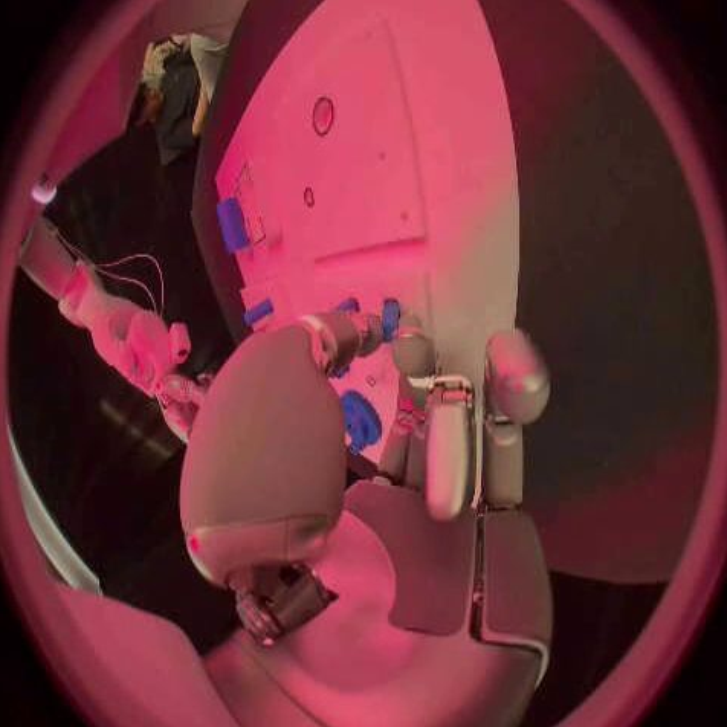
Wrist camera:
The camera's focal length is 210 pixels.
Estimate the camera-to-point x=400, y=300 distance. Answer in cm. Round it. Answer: about 13cm
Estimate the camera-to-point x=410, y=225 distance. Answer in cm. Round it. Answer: about 10cm
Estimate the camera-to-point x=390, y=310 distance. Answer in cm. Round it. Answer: about 13cm
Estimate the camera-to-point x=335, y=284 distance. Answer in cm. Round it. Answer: about 17cm
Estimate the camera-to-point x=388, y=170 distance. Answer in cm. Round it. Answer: about 10cm
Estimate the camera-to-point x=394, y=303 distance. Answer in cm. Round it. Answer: about 13cm
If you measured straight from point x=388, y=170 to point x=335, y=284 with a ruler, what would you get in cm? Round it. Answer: about 9cm
